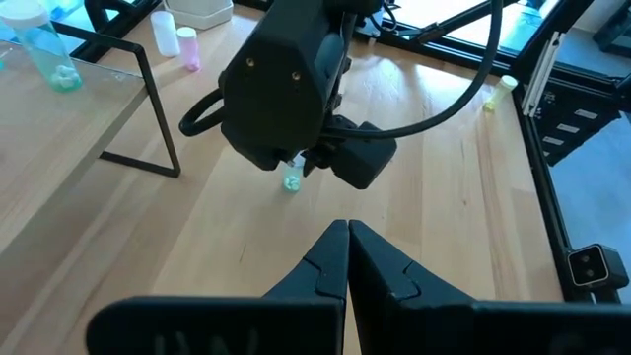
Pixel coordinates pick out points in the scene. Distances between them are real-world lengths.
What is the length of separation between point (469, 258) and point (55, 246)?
1.555 ft

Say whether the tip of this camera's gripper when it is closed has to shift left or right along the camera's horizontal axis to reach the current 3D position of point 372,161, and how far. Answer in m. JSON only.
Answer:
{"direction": "right", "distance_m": 0.035}

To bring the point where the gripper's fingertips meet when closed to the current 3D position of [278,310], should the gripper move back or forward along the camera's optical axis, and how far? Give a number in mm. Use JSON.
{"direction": "back", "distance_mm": 75}

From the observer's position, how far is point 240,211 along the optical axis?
1.273 ft

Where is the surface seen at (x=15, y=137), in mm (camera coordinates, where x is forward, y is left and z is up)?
(229, 220, 31)

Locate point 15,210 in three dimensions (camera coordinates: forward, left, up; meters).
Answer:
(0.200, 0.192, -0.019)

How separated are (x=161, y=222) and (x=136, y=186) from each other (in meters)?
0.060

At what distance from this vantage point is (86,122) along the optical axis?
24.7 centimetres

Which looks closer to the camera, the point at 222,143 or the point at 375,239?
the point at 375,239

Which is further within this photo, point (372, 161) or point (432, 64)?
point (432, 64)

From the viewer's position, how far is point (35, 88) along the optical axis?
0.258m

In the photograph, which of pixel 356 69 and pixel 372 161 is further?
pixel 356 69

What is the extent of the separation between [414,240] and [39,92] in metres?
0.408

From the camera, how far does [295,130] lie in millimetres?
189

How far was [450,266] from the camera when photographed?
39.4 centimetres

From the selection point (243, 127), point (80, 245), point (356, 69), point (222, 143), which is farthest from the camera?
point (356, 69)

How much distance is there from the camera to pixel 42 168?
21.9cm

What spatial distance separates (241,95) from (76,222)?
29.3 centimetres

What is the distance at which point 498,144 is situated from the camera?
1.789ft

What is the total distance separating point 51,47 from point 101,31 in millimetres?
355

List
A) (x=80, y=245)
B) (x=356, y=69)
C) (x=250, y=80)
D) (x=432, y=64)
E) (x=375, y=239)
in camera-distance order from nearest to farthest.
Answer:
1. (x=375, y=239)
2. (x=250, y=80)
3. (x=80, y=245)
4. (x=356, y=69)
5. (x=432, y=64)

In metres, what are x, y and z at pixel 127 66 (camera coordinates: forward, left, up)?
(0.498, 0.300, 0.180)

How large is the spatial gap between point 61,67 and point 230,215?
21.1 centimetres

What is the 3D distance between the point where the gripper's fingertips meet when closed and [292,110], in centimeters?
9.4

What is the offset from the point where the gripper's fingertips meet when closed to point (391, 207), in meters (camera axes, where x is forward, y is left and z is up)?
(0.320, -0.089, -0.017)

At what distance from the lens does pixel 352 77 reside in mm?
579

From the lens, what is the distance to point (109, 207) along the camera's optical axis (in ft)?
1.187
